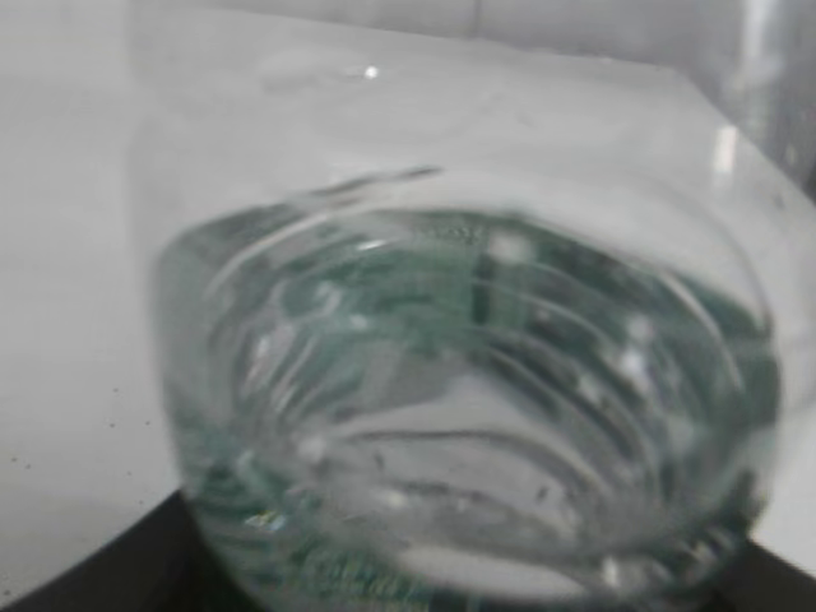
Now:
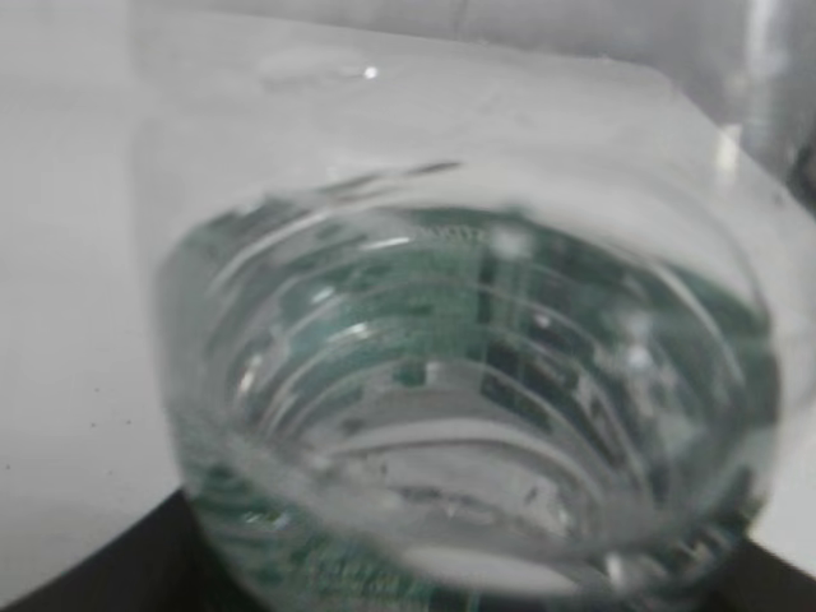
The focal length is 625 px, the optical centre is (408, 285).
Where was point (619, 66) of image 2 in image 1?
[616, 70]
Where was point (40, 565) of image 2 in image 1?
[49, 561]
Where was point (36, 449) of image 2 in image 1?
[44, 447]
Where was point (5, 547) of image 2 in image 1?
[15, 543]
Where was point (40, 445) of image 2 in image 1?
[47, 443]
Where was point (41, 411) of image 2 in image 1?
[48, 409]
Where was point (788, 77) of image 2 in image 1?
[784, 81]
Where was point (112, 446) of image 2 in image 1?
[119, 444]
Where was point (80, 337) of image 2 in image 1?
[86, 336]
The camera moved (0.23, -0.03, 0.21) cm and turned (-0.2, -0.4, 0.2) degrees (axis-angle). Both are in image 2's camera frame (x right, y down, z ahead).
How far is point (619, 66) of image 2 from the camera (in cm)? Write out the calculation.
Same point in image 1: (616, 70)
Lens distortion: small
With the camera's turn undone = (616, 70) rotated by (0.2, 0.4, -0.2) degrees = (620, 66)
Parallax in x = 620 − 619 = 1 px, too small to triangulate
Depth ≈ 59.8 cm
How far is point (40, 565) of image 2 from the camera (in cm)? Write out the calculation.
Same point in image 1: (49, 561)
Lens distortion: small
With the camera's turn undone = (49, 561) rotated by (0.2, 0.4, -0.2) degrees = (56, 559)
Parallax in x = 56 − 40 = 16 px
Pixels from centre = 56 − 408 = -352 px
Depth = (focal length × move right − pixels from centre × move ahead) ÷ parallax = (625 × 0.23 − (-352) × 0.21) ÷ 16 = (143.75 − (-73.92)) ÷ 16 = 217.67 ÷ 16 = 13.6 cm
